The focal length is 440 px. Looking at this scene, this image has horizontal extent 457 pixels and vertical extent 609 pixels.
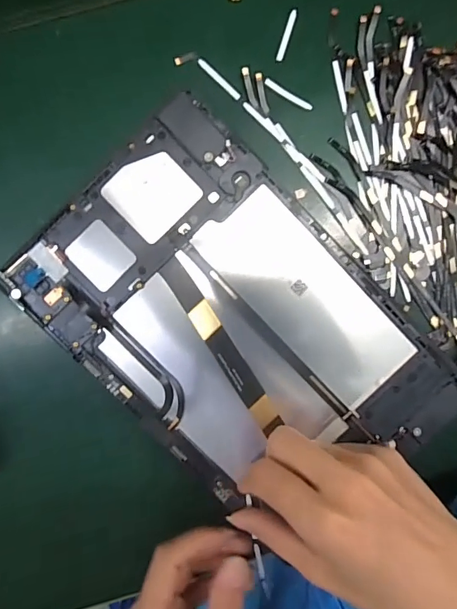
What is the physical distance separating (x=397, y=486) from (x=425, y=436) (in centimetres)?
5.9

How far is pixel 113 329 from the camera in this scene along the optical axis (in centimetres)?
25.1

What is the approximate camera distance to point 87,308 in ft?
0.796

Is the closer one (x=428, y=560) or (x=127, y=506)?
(x=428, y=560)

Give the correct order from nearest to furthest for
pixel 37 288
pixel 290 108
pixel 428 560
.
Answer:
1. pixel 428 560
2. pixel 37 288
3. pixel 290 108

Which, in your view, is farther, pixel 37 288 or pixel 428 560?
pixel 37 288

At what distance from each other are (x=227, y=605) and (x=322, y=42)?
0.332 meters

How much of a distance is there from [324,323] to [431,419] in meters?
0.244

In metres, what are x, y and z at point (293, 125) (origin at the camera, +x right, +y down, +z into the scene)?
(0.039, -0.108, 0.269)

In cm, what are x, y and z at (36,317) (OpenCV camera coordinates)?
(-10.8, 0.7, 24.9)

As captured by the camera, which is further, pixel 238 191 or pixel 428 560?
pixel 238 191

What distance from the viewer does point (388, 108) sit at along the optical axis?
0.267 m

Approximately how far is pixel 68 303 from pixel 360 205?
18.2 centimetres

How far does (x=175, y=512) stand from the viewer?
0.284 metres

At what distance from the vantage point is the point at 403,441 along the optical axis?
0.252m

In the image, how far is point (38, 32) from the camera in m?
0.264

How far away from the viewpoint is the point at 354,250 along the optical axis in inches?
10.77

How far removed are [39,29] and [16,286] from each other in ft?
0.497

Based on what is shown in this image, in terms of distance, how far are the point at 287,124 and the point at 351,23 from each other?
69 mm

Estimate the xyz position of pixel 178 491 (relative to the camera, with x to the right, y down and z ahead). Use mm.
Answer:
(-33, 123, 286)

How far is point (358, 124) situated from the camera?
0.270 m

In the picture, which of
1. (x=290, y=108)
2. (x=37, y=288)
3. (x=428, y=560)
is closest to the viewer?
(x=428, y=560)

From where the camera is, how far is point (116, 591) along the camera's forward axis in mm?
275
